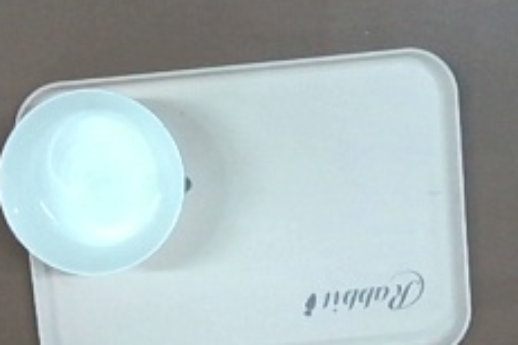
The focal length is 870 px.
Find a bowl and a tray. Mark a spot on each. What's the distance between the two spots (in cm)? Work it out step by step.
Bowl: at (95, 180), depth ≈ 59.3 cm
Tray: at (348, 211), depth ≈ 61.2 cm
Difference in the image plane ≈ 17.8 cm
Depth difference = 61.2 − 59.3 = 1.9 cm
Distance = √(difference in the image plane² + depth difference²) = √(17.8² + 1.9²) = 17.9 cm
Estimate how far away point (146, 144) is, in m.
0.58
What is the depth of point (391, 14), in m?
0.60
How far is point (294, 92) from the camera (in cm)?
60.3
